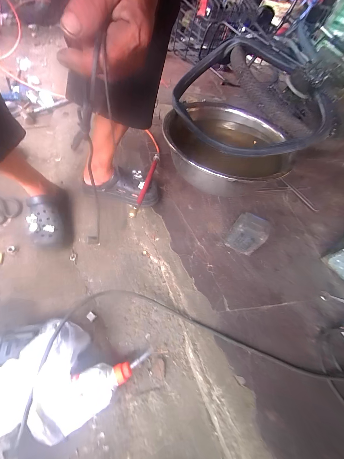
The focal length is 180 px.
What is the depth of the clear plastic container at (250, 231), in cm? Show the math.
Endpoints: (258, 216), (239, 253)
Physical span ≈ 10.9 cm
Apparent span = √((258 − 239)² + (253 − 216)²) = 42 px
Depth = focal length × physical span ÷ apparent span = 180 × 10.9 ÷ 42 = 46.7 cm
